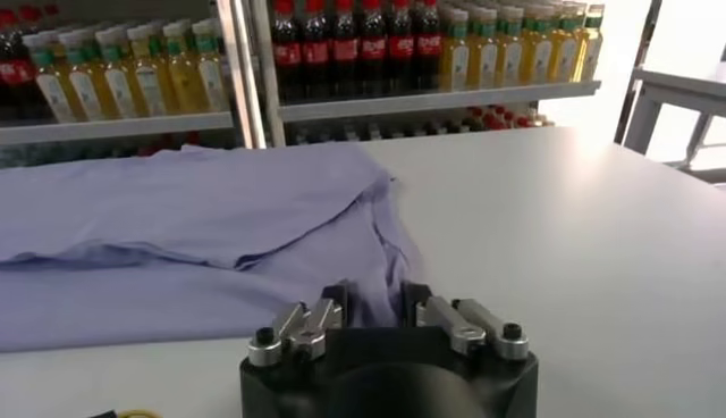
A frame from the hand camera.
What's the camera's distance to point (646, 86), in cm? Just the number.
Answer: 84.9
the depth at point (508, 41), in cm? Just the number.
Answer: 92.2
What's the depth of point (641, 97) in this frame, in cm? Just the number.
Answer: 87.4
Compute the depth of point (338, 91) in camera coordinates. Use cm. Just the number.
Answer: 92.3
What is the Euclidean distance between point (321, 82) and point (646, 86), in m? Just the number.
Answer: 0.759
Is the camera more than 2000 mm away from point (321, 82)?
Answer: nope
